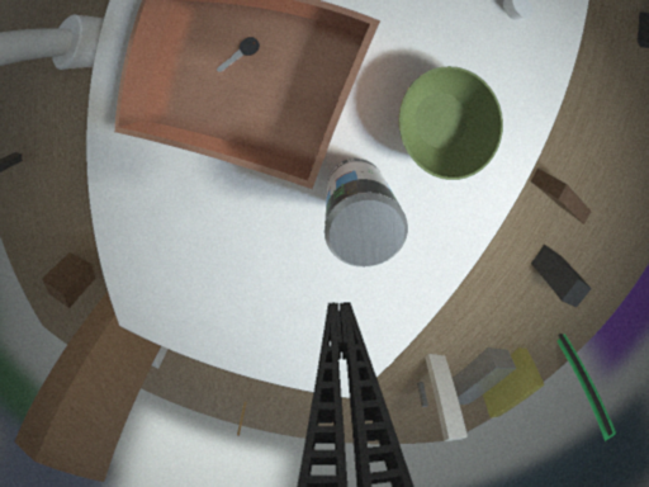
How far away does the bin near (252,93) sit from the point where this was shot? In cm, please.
I'd say 24.0 cm.
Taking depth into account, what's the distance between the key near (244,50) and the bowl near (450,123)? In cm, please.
Just about 24.2 cm.
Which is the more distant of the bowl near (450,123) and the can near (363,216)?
That's the bowl.
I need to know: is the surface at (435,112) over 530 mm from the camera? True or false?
false
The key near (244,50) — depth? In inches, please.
The key near (244,50) sits about 8.3 in away.
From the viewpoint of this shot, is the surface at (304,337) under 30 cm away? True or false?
false
